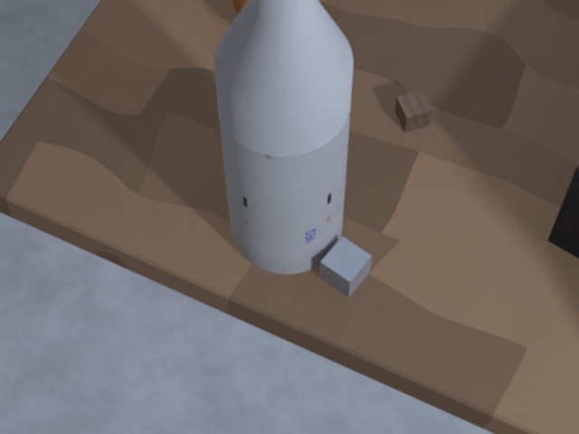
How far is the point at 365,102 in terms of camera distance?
0.865 meters

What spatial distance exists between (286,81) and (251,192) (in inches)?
4.31

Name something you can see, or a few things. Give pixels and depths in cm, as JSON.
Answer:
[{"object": "cube", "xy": [345, 267], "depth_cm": 77.6}]

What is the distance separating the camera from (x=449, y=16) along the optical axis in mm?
902

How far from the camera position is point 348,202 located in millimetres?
826

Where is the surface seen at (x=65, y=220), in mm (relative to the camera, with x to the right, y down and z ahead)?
(-153, 2, 821)

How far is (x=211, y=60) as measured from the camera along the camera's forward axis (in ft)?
2.901

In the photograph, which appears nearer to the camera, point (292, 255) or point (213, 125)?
point (292, 255)

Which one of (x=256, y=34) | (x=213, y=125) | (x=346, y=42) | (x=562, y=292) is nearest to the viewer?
(x=256, y=34)

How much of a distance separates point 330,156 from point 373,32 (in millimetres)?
234

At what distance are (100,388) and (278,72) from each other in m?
1.131

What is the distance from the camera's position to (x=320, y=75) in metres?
0.628

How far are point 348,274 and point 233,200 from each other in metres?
0.090

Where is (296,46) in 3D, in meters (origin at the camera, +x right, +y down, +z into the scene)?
(0.003, -0.086, 0.611)

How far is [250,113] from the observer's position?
0.639 m

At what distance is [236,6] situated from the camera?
2.837ft

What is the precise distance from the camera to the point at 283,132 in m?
0.647

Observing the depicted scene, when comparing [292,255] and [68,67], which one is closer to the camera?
[292,255]
